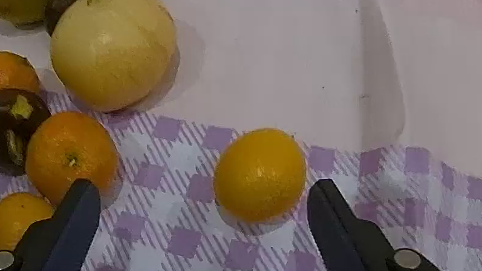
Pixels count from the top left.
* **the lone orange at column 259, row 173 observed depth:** 13.4 centimetres.
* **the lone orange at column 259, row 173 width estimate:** 3.7 centimetres.
